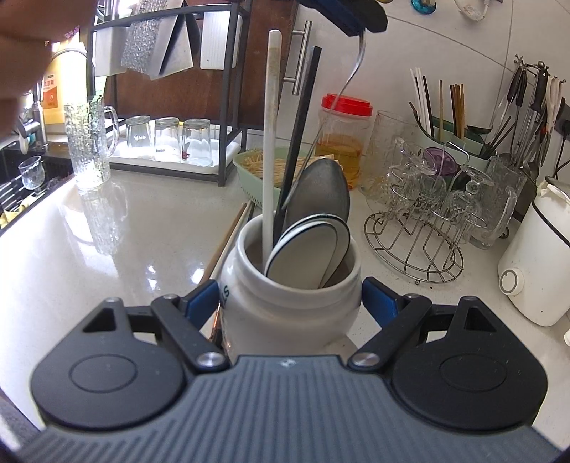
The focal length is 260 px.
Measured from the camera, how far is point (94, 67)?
0.327 m

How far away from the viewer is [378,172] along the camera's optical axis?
0.469 metres

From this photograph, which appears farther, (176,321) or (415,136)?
(415,136)

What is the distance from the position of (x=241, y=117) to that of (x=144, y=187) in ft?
0.694

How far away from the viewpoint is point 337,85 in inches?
18.40

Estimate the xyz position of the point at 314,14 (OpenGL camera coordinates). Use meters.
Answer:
(0.051, 0.392, -0.392)

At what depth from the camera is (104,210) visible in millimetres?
331

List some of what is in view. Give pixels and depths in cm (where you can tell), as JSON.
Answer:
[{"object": "white jar", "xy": [290, 285]}, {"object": "metal spoon", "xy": [322, 192]}, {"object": "counter", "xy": [143, 221], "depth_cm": 32.7}]

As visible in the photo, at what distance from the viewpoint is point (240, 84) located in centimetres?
40.9

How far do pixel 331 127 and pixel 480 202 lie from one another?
0.276 metres

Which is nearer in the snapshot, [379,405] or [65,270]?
[379,405]

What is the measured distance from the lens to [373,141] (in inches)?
18.09

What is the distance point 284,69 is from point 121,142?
1.218 ft

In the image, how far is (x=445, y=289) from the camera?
0.975 ft

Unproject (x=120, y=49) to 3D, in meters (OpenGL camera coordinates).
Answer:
(-0.297, 0.301, -0.323)

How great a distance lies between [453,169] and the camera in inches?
12.48

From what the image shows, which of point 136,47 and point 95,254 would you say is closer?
point 95,254

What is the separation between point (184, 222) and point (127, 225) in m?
0.084
